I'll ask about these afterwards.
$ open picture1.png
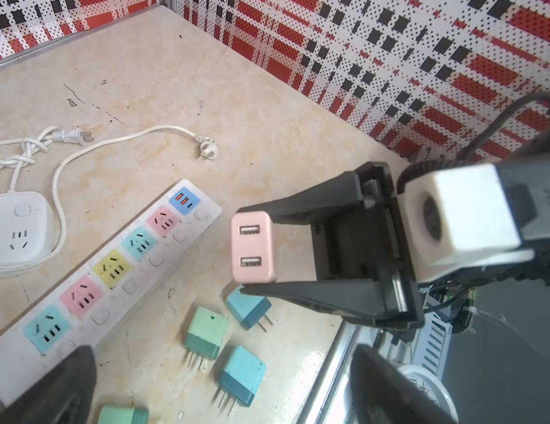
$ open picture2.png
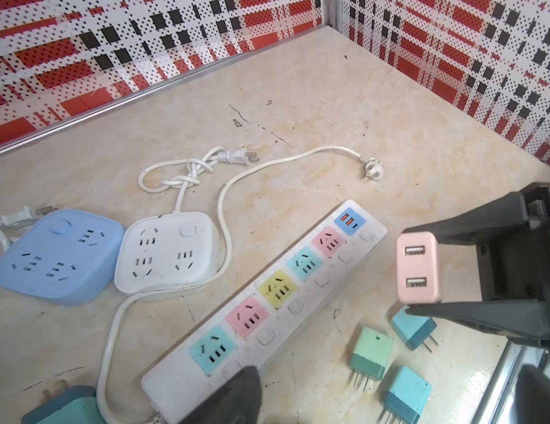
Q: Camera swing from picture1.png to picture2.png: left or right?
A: left
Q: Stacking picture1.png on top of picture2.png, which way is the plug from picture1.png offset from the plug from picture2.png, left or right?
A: left
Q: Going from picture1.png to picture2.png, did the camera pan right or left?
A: left
